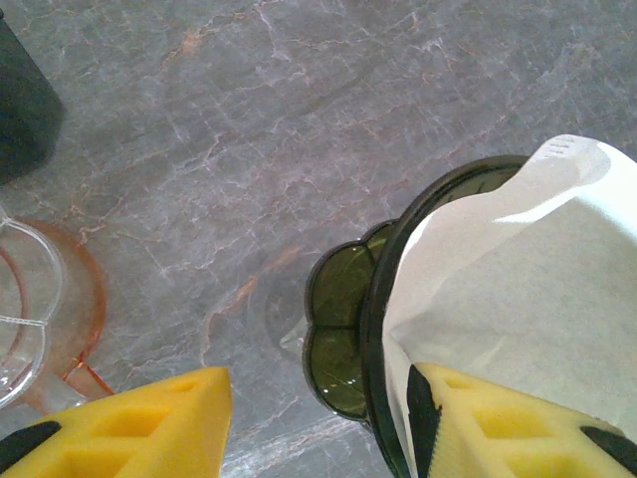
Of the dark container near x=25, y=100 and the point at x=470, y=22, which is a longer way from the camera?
the point at x=470, y=22

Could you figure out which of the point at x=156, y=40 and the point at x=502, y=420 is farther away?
the point at x=156, y=40

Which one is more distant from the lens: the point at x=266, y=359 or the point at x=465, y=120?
the point at x=465, y=120

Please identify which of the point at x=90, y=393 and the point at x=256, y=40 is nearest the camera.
the point at x=90, y=393

